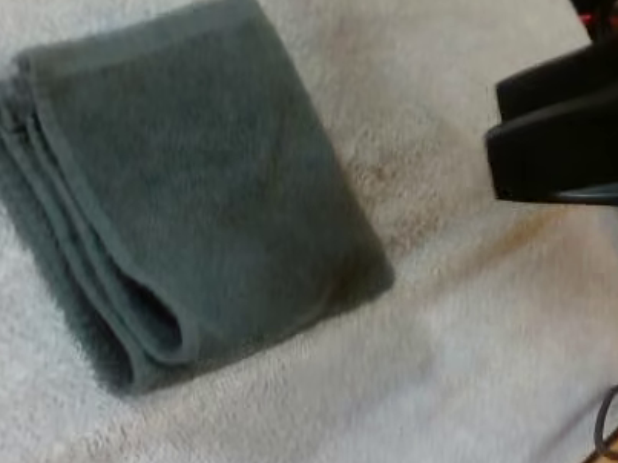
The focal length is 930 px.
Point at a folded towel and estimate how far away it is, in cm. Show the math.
Location: (181, 186)
Opposite edges: (95, 37), (252, 351)
Apparent span = √((252 - 95)² + (351 - 37)²) = 351 px
Actual span ≈ 14.8 cm
Depth = focal length × actual span / apparent span = 930 × 14.8 / 351 = 39.2 cm
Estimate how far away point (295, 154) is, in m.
0.440
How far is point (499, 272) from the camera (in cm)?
50.9
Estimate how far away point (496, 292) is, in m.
0.503
